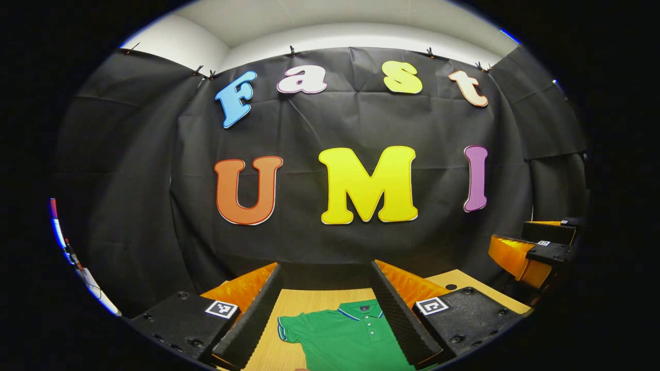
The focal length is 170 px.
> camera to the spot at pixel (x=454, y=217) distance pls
513 millimetres.
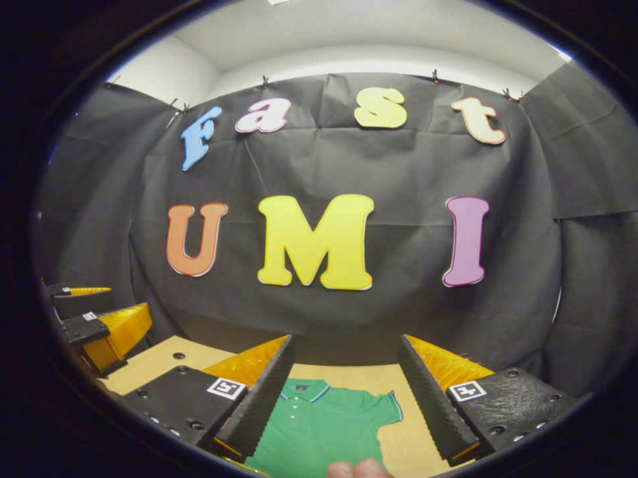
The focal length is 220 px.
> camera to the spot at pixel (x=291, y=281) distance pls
627 millimetres.
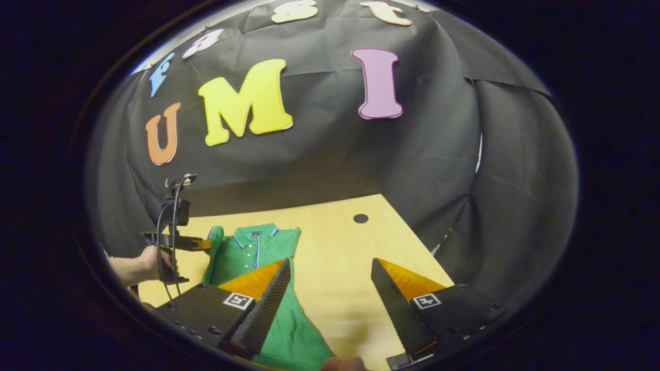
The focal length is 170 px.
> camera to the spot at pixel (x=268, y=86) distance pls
412 millimetres.
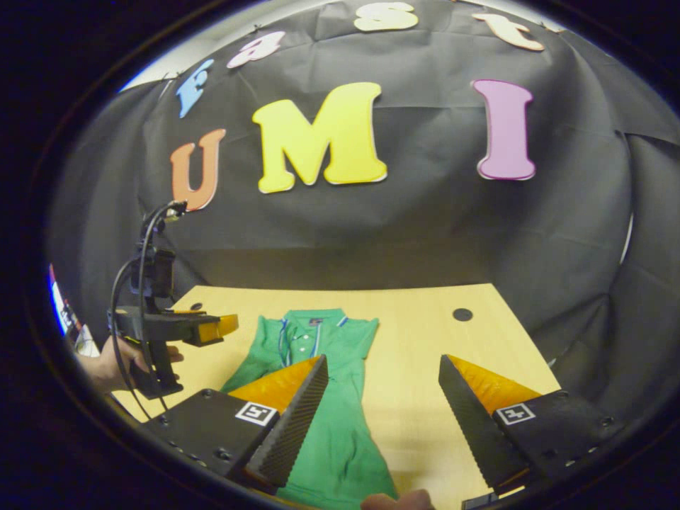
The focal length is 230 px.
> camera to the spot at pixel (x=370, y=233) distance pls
570 millimetres.
